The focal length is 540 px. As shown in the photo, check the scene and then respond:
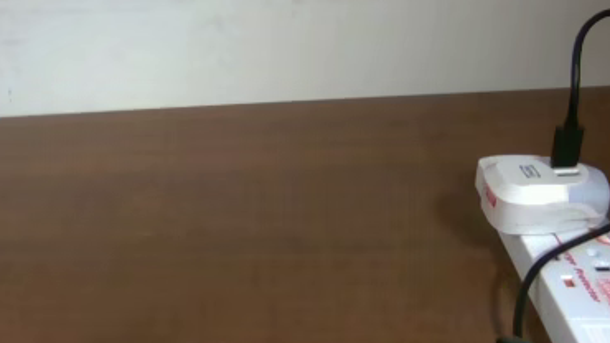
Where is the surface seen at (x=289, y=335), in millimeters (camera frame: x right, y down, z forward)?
(-10, 98, 322)

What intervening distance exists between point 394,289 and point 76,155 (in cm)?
35.3

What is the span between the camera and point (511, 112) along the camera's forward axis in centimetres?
58.2

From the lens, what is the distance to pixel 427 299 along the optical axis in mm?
348

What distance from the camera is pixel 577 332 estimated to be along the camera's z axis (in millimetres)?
290

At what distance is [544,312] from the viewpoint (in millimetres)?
322

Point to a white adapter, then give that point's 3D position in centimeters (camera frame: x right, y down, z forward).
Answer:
(539,190), at (14.3, 1.1, 35.1)

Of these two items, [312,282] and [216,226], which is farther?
[216,226]

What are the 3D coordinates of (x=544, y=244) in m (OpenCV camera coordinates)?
(0.145, 0.045, 0.350)

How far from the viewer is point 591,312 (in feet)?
0.99

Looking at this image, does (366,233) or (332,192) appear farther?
(332,192)

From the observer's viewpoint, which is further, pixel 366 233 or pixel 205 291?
pixel 366 233

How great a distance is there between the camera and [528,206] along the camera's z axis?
0.35m

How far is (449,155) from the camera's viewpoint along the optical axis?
1.660 ft

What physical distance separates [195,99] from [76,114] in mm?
149

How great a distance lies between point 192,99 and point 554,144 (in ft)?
1.30

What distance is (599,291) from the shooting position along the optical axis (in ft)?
1.03

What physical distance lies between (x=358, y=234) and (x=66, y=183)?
27.8 centimetres
